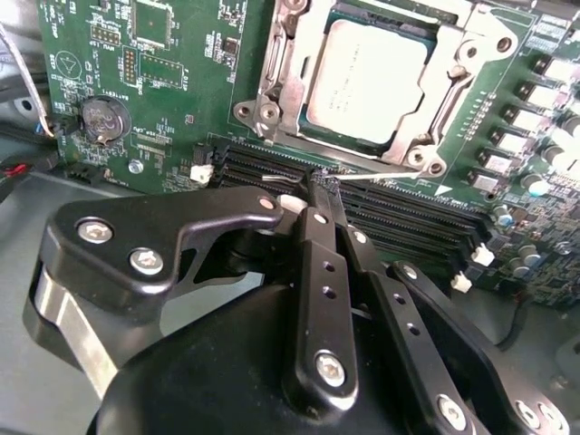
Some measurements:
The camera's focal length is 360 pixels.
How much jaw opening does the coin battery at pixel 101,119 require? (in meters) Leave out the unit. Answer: 0.023
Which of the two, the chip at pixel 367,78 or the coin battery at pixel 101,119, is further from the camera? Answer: coin battery
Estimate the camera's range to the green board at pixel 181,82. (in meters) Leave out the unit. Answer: 0.163
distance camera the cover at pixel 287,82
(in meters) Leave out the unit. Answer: 0.149
